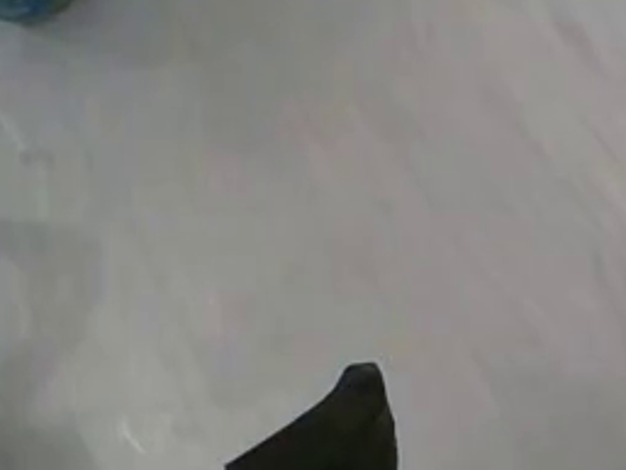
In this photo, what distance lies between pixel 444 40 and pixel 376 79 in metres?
0.02

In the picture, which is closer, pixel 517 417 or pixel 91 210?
pixel 517 417

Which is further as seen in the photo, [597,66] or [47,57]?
[47,57]

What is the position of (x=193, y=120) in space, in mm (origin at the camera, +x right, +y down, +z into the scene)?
(-35, -36, 264)

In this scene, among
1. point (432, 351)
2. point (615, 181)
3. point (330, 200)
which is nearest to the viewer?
point (615, 181)

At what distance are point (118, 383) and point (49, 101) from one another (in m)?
0.11

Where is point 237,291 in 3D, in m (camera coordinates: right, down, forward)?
(-0.021, 0.017, 0.246)

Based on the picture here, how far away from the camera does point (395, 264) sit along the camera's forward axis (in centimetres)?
21.1

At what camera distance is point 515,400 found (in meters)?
0.18

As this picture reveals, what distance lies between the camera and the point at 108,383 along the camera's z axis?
27.7cm

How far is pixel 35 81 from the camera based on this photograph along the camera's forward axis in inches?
12.44

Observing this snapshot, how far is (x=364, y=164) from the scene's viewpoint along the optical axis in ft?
0.72

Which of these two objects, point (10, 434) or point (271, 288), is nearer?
point (271, 288)

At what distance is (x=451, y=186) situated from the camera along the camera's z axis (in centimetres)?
20.2

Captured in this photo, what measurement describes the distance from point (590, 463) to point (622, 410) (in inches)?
0.59

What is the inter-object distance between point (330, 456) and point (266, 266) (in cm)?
16.2

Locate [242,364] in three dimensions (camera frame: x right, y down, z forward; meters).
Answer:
(-0.019, 0.038, 0.242)

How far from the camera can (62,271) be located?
297 mm

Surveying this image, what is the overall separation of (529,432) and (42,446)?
7.23 inches

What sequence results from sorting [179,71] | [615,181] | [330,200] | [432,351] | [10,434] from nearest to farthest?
[615,181] → [432,351] → [330,200] → [179,71] → [10,434]

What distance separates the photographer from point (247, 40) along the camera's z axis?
25.2 cm

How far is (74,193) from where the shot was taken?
29.7 cm

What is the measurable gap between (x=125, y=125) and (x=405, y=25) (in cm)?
11.1
